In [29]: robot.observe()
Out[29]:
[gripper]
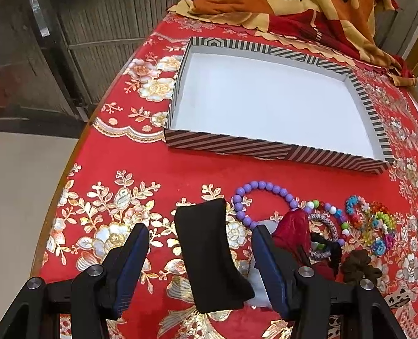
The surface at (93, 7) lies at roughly 64.4 cm from the camera.
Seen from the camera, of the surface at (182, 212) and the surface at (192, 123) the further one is the surface at (192, 123).
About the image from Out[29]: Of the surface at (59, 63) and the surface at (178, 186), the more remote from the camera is the surface at (59, 63).
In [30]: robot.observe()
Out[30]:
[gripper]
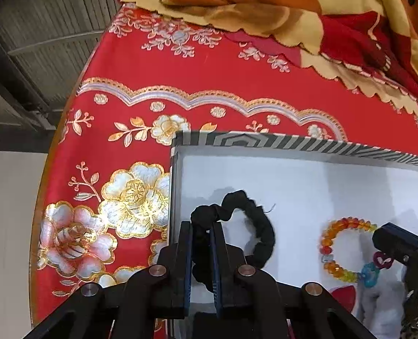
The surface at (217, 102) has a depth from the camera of 18.7 cm.
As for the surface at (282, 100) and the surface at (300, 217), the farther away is the surface at (282, 100).
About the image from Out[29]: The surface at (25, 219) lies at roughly 95.4 cm from the camera.
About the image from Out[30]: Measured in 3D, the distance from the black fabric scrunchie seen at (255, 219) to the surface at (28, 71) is 99.3 cm.
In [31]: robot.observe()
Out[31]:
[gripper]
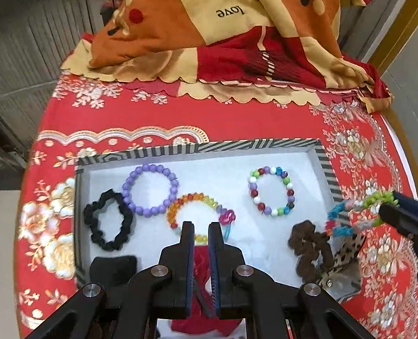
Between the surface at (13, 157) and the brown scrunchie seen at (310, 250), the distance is 145.4 cm.
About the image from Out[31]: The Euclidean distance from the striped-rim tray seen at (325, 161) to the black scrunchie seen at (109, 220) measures 29.7 cm.
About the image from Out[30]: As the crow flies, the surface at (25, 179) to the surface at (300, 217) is 130.9 cm.
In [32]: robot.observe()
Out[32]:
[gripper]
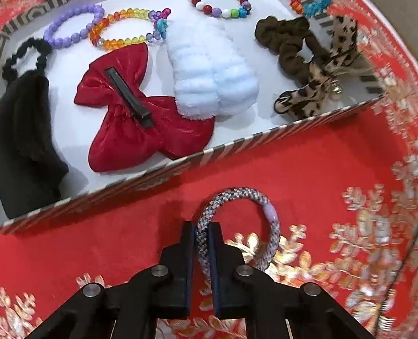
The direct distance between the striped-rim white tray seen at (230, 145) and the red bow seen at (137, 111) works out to 5.9 cm.
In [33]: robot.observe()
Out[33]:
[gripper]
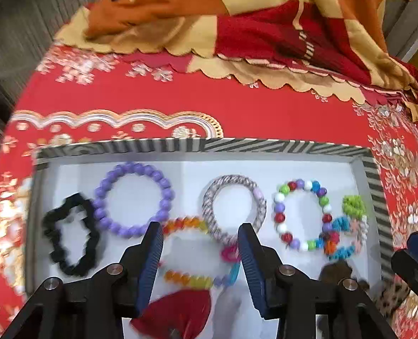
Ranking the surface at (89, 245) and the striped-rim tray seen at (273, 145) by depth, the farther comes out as the striped-rim tray seen at (273, 145).
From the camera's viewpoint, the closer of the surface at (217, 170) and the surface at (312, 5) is the surface at (217, 170).
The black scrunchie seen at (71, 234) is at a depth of 16.0 cm.
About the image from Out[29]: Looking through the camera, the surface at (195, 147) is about 25.8 cm away.
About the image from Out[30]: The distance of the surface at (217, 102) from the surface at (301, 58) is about 12.9 cm.
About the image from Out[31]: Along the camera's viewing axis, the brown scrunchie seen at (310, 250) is 23.3 cm out.
